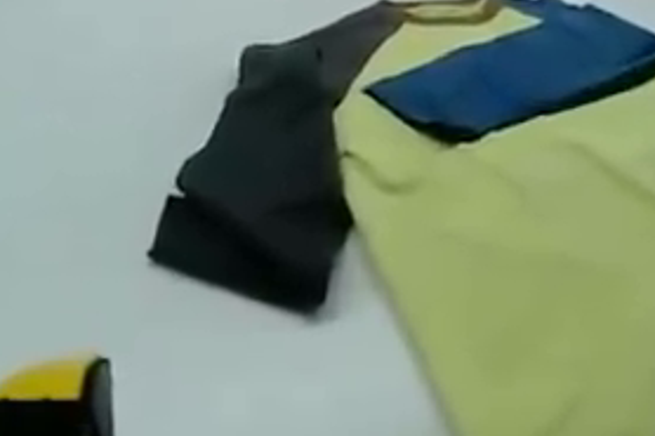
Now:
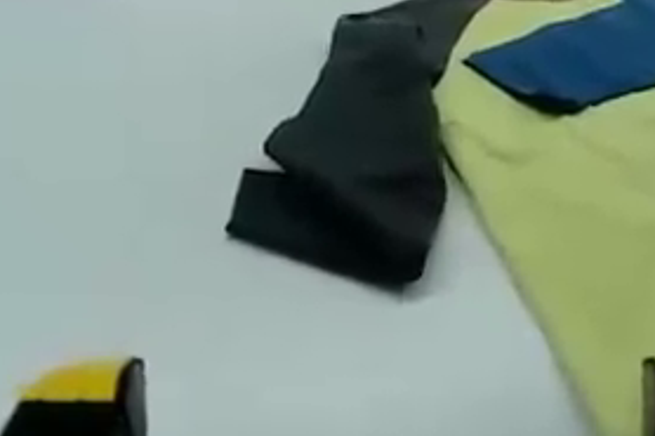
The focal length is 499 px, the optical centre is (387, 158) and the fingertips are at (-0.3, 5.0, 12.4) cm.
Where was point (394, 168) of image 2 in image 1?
[291, 198]
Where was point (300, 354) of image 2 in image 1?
[213, 374]
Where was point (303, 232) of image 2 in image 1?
[219, 257]
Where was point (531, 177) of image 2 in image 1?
[419, 207]
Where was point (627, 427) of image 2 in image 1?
out of view
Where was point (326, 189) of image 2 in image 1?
[231, 219]
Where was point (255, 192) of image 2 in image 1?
[176, 218]
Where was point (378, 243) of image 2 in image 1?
[283, 270]
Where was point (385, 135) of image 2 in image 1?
[283, 165]
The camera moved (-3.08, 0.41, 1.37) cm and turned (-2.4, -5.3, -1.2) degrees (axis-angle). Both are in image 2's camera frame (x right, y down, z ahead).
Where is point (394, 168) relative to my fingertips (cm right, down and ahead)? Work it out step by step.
Same point in image 1: (291, 198)
Lens distortion: small
With the camera's turn undone = (291, 198) rotated by (2.4, 5.3, 1.2) degrees = (338, 175)
Disparity in x = 338 − 394 = -56 px
Pixels from centre = 338 − 387 = -49 px
Depth = (focal length × move right − pixels from centre × move ahead) / disparity = (499 × (-3.08) − (-49) × 1.37) / (-56) = (-1536.92 − (-67.13)) / (-56) = -1469.79 / (-56) = 26.2 cm
Right of the camera = (x − centre x) × depth / focal length = (394 − 387) × 26.2 / 499 = 0.4 cm
Down from the camera = (y − centre y) × depth / focal length = (168 − 158) × 26.2 / 499 = 0.5 cm
From the fingertips = (right, down, depth) − fingertips = (0.4, 0.5, 26.2) − (-0.3, 5.0, 12.4) = (0.7, -4.5, 13.8) cm
If I closed now, would that point be between the fingertips? no
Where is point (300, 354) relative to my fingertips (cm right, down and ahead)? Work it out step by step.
Same point in image 1: (213, 374)
Lens distortion: too large to triangulate
Depth by eye ≈ 19.9 cm
Right of the camera ≈ -3.7 cm
Down from the camera ≈ 8.4 cm
From the fingertips = (right, down, depth) − fingertips = (-3.7, 8.4, 19.9) − (-0.3, 5.0, 12.4) = (-3.4, 3.4, 7.5) cm
If I closed now, would that point be between the fingertips? no
